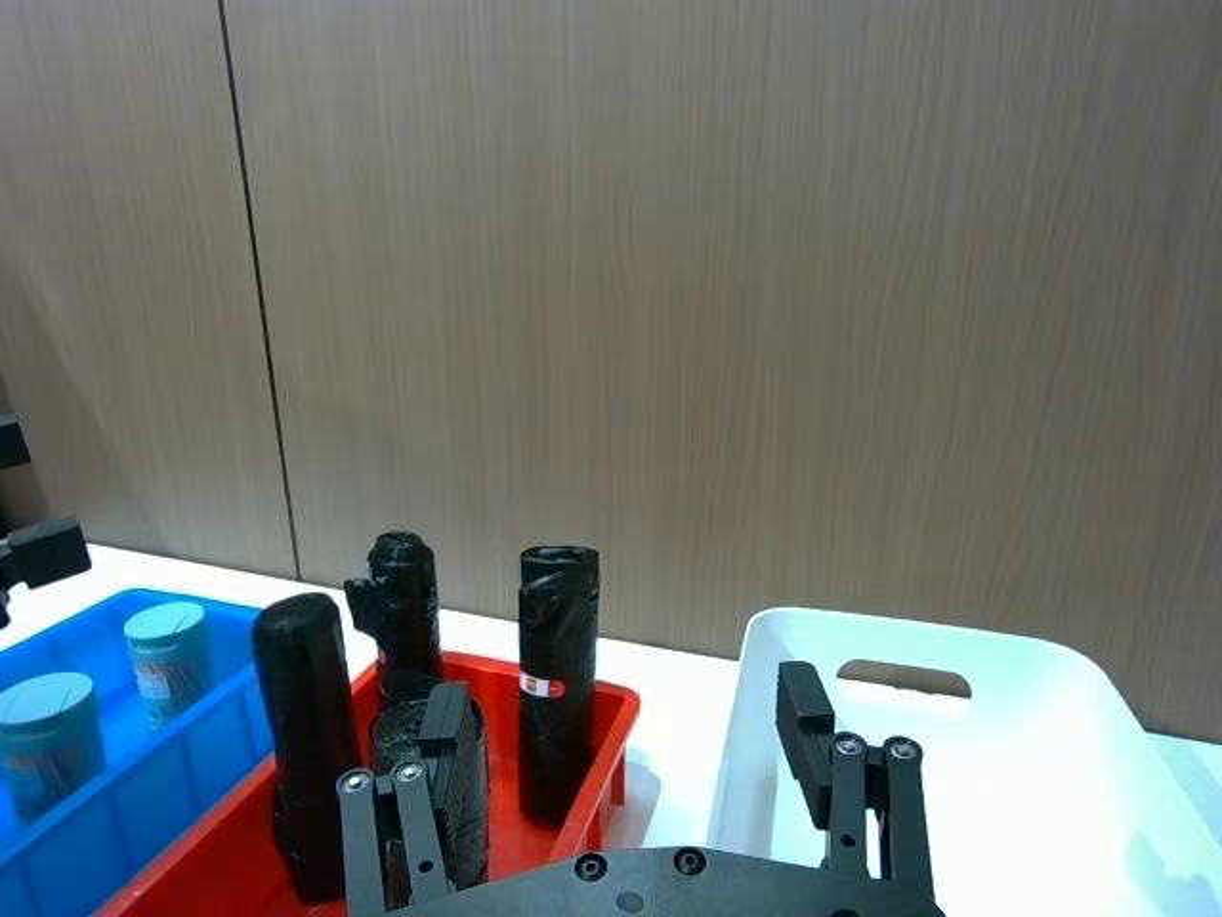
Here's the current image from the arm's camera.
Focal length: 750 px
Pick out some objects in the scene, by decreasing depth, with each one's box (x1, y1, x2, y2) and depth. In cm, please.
- light blue canister: [124, 602, 208, 730]; 49.3 cm
- black plastic-wrapped cylinder: [344, 531, 441, 709]; 44.0 cm
- white plastic bin: [708, 608, 1222, 917]; 43.4 cm
- black plastic-wrapped cylinder: [519, 546, 600, 823]; 41.2 cm
- blue plastic bin: [0, 590, 271, 917]; 41.2 cm
- light blue canister: [0, 672, 105, 823]; 41.2 cm
- red plastic bin: [101, 653, 640, 917]; 36.2 cm
- black plastic-wrapped cylinder: [252, 594, 361, 902]; 35.2 cm

